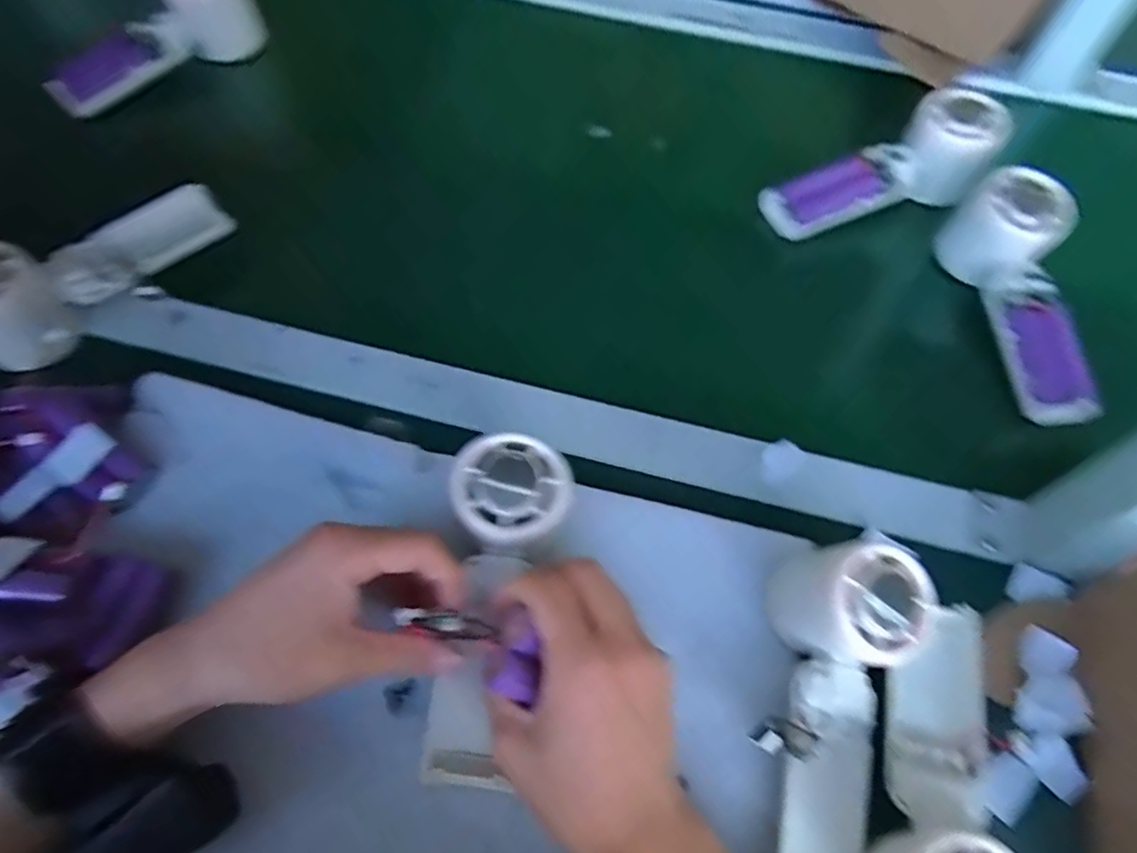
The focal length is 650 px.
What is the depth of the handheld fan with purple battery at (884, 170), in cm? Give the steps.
Edges: (785, 239), (1008, 109)
True size ≈ 18.8 cm
Apparent size = √((1008 - 785)² + (239 - 109)²) = 258 px
Distance from the camera = focal length × true size / apparent size = 650 × 18.8 / 258 = 47.4 cm
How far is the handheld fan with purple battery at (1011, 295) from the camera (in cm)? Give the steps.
Edges: (1005, 166), (1038, 426)
True size ≈ 17.3 cm
Apparent size = √((1038 - 1005)² + (426 - 166)²) = 262 px
Distance from the camera = focal length × true size / apparent size = 650 × 17.3 / 262 = 42.9 cm
